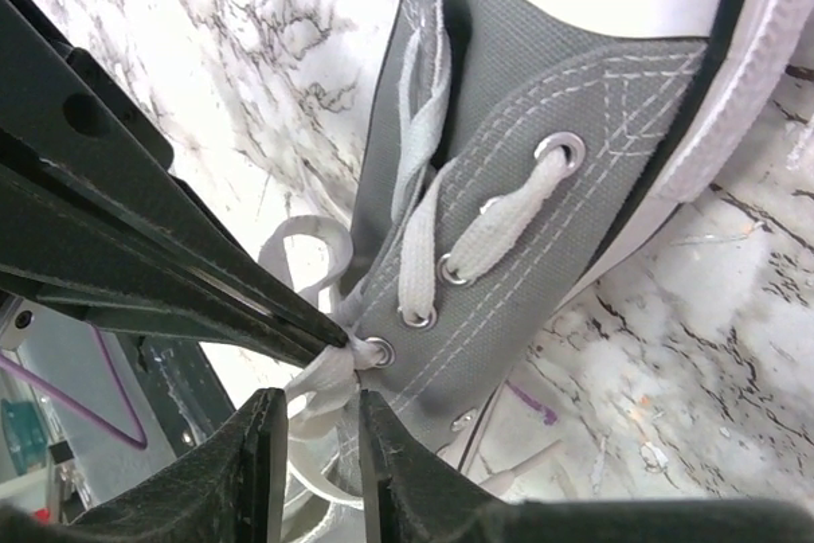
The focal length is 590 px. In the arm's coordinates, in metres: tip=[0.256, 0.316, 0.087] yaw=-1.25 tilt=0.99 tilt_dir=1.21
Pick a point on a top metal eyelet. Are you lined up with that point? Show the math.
Top metal eyelet: at (386, 351)
Spot straight below the gripper: (495, 335)
Gap right in the image ≈ 0.007 m (measured parallel to the ground, though from here the point appears left of the landing spot)
Gap up in the image ≈ 0.011 m (measured parallel to the ground, though from here the point appears below the landing spot)
Image right, in the arm's axes = (cos(yaw), sin(yaw)) = (cos(-1.25), sin(-1.25)) = (0.315, -0.949)
Image up, in the arm's axes = (-sin(yaw), cos(yaw)) = (0.949, 0.315)
Move = gap right · image right + gap up · image up = 0.007 · (0.315, -0.949) + 0.011 · (0.949, 0.315) = (0.013, -0.003) m
Goal = tip + move = (0.256, 0.316) + (0.013, -0.003) = (0.269, 0.313) m
Distance to move = √(0.013² + (-0.003)²) = 0.013 m
Lined up (within 0.02 m)? 0.013 < 0.02, so yes
